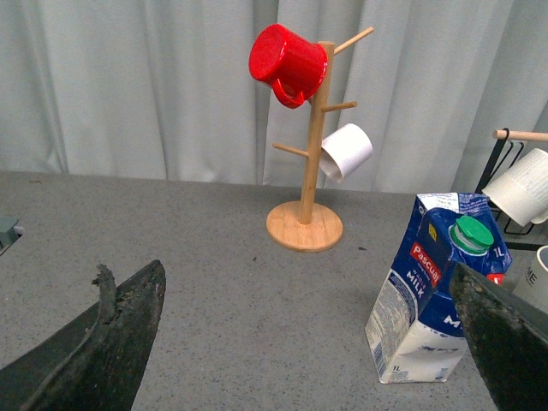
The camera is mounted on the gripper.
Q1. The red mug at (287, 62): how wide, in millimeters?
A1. Roughly 93 millimeters.

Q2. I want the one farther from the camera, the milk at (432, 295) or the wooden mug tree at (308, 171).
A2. Looks like the wooden mug tree.

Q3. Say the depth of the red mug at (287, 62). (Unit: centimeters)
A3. Close to 37.6 centimeters.

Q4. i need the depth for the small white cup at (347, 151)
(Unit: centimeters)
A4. Roughly 49.6 centimeters.

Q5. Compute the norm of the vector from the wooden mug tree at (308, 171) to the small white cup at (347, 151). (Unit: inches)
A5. 2.5 inches or so.

